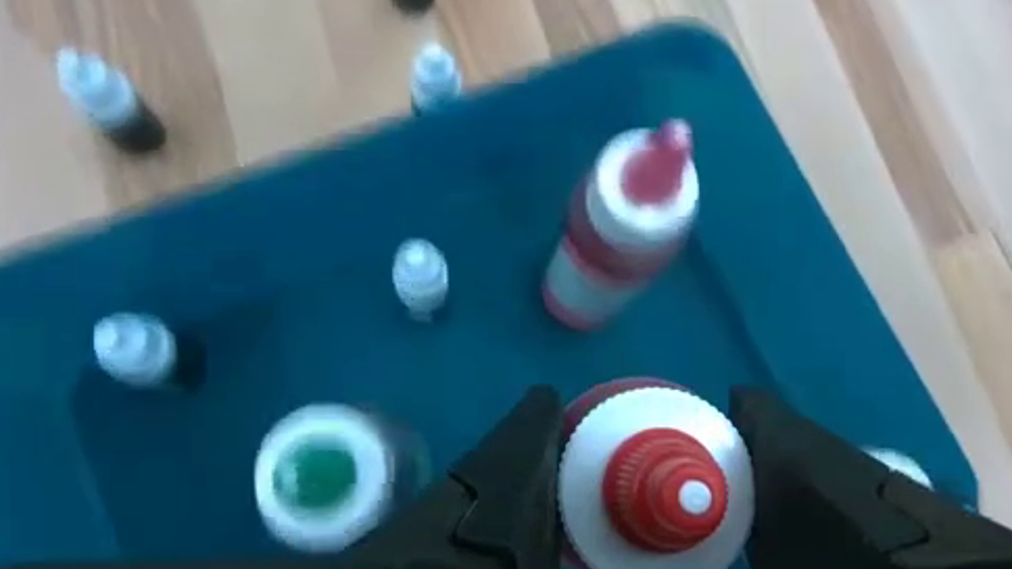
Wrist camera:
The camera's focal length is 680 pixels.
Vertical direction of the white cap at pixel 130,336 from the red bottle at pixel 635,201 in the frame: down
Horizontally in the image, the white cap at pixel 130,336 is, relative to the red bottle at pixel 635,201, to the left.
